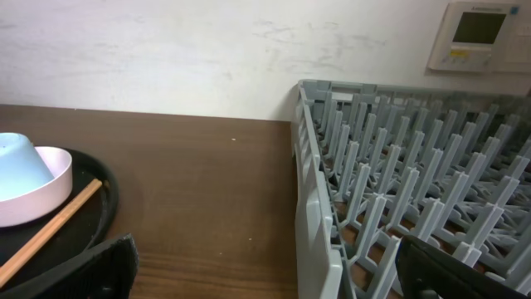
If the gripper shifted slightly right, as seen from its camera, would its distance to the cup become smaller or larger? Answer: larger
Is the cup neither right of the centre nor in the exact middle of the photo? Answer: yes
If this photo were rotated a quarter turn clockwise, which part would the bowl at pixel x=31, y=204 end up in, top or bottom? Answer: top
